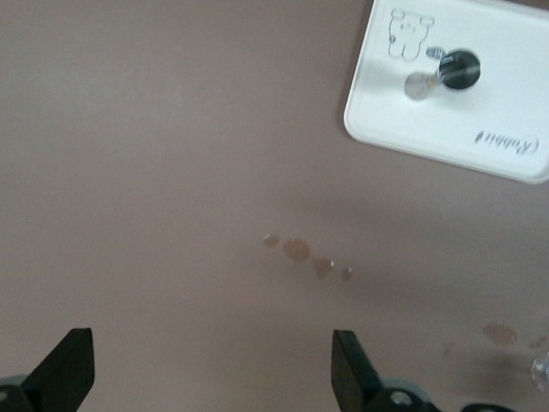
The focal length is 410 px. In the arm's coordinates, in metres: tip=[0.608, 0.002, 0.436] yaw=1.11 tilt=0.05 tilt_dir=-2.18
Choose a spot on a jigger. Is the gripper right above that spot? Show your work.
Jigger: pixel (459, 71)
Where the gripper would land: (247, 219)
Offset right in the image ≈ 0.246 m
Offset up in the image ≈ 0.179 m
Image right, in the arm's axes = (cos(yaw), sin(yaw)) = (cos(1.11), sin(1.11)) = (0.445, 0.896)
Image up, in the arm's axes = (-sin(yaw), cos(yaw)) = (-0.896, 0.445)
Move = offset right × image right + offset up × image up = 0.246 × (0.445, 0.896) + 0.179 × (-0.896, 0.445) = (-0.051, 0.300) m
New position = tip + move = (0.608, 0.002) + (-0.051, 0.300) = (0.557, 0.302) m
Length of the move = √((-0.051)² + 0.300²) = 0.304 m
Lined up (within 0.02 m)? 0.304 ≥ 0.02, so no
